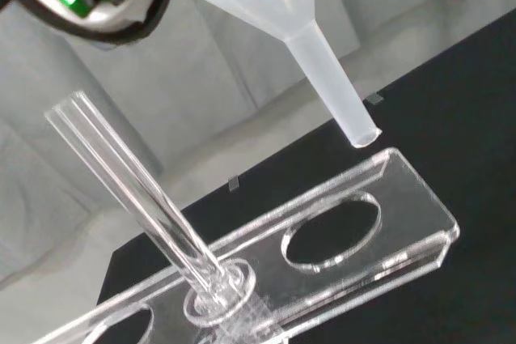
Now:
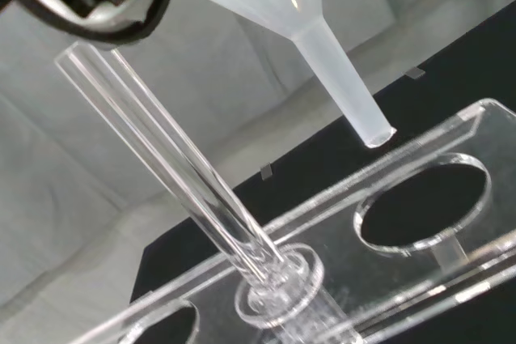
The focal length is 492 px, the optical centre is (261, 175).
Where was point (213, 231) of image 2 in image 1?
[166, 248]
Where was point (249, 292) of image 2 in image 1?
[196, 298]
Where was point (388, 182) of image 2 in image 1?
[312, 212]
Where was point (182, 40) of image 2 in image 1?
[158, 52]
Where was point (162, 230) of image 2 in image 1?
[131, 234]
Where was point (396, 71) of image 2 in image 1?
[362, 91]
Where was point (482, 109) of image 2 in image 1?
[388, 157]
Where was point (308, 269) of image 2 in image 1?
[243, 280]
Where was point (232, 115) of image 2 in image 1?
[204, 125]
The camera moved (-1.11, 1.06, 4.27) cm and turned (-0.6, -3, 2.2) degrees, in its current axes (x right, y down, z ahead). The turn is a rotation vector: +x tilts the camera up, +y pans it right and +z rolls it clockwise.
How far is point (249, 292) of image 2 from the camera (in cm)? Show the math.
In image 1: (196, 298)
Lens distortion: small
Corrected for the turn = (196, 298) rotated by (0.6, 3, -2.2) degrees = (227, 294)
Disparity in x = 227 - 249 = -22 px
Pixels from centre = 227 - 261 = -34 px
Depth = (focal length * move right - pixels from centre * move ahead) / disparity = (492 * (-1.11) - (-34) * 4.27) / (-22) = (-546.12 - (-145.18)) / (-22) = -400.94 / (-22) = 18.2 cm
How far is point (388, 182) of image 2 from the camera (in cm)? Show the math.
In image 1: (312, 212)
Lens distortion: small
Corrected for the turn = (312, 212) rotated by (0.6, 3, -2.2) degrees = (339, 205)
Disparity in x = 339 - 388 = -49 px
Pixels from centre = 339 - 261 = 78 px
Depth = (focal length * move right - pixels from centre * move ahead) / disparity = (492 * (-1.11) - 78 * 4.27) / (-49) = (-546.12 - 333.06) / (-49) = -879.18 / (-49) = 17.9 cm
